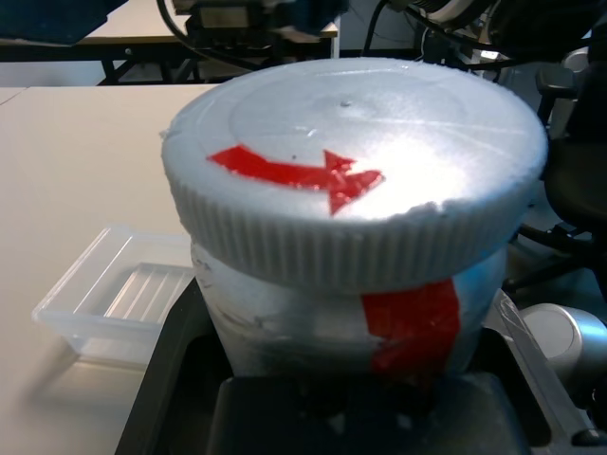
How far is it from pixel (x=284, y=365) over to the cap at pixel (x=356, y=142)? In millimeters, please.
41 millimeters.
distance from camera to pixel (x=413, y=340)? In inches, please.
2.5 inches.
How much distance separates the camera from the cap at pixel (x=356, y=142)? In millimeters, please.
62 millimeters.
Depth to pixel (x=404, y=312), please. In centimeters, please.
6.1 centimeters.
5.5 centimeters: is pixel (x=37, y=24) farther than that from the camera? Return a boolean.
True
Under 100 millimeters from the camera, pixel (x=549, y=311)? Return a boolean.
False
